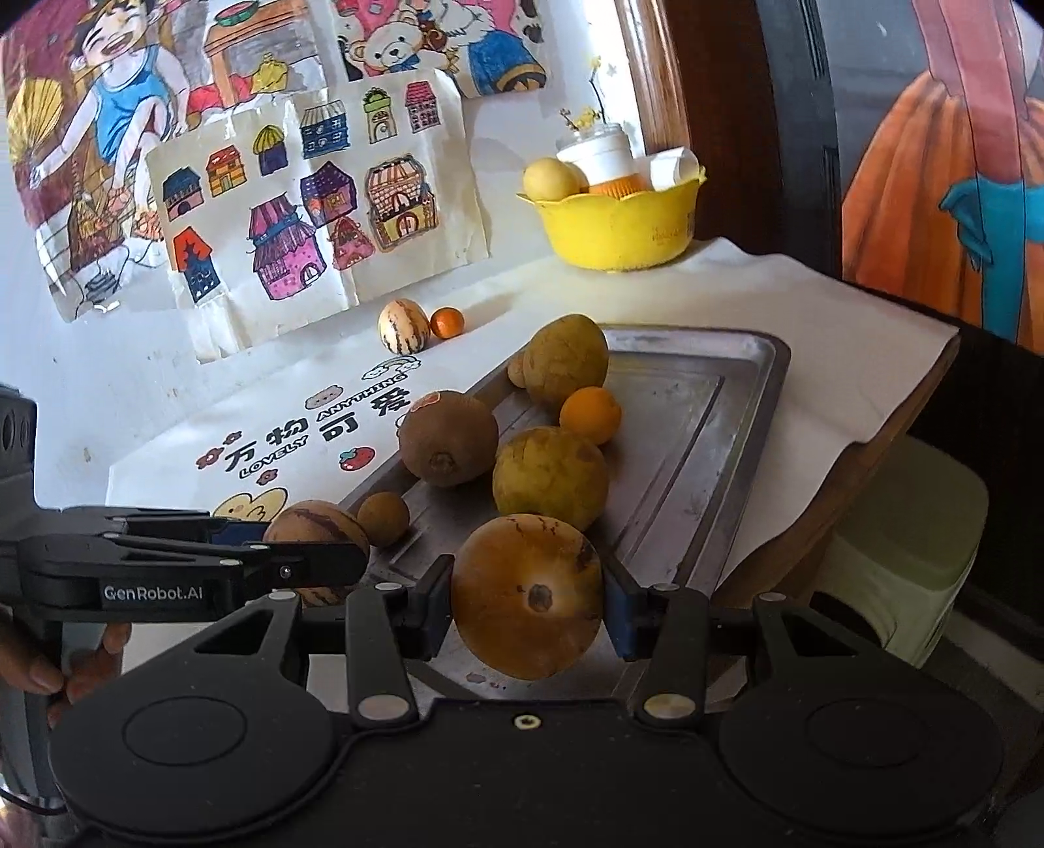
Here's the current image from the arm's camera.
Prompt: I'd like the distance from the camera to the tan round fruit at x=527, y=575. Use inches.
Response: The tan round fruit at x=527, y=575 sits about 4.7in away.

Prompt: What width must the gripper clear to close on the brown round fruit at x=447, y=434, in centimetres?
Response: Roughly 5.5cm.

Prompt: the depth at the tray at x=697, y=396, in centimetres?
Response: 29.0cm.

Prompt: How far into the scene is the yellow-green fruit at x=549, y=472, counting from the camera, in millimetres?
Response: Estimated at 197mm.

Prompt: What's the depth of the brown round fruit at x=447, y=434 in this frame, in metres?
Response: I'd estimate 0.253m.

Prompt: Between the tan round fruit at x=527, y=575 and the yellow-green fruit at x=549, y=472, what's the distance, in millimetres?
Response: Somewhere around 82mm.

